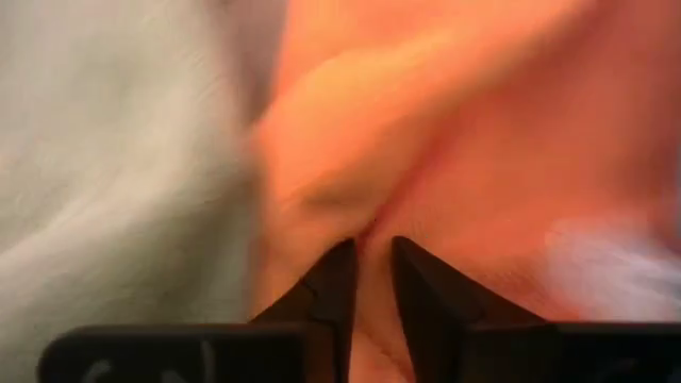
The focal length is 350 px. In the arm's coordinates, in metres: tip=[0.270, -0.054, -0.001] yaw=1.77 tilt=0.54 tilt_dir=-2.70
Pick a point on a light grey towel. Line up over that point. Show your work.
Light grey towel: at (126, 179)
Going straight down, the gripper lands at: (375, 254)
Offset right in the picture: about -0.072 m
Offset up in the picture: about 0.022 m
Picture right, in the arm's axes = (cos(yaw), sin(yaw)) = (cos(1.77), sin(1.77)) = (-0.198, 0.980)
Picture up, in the arm's axes = (-sin(yaw), cos(yaw)) = (-0.980, -0.198)
Move = offset right * picture right + offset up * picture up = -0.072 * (-0.198, 0.980) + 0.022 * (-0.980, -0.198) = (-0.007, -0.075) m
Goal = tip + move = (0.270, -0.054) + (-0.007, -0.075) = (0.263, -0.129) m
Distance to move = sqrt((-0.007)^2 + (-0.075)^2) = 0.075 m
Lined up before the move (within 0.02 m)? 0.075 >= 0.02, so no
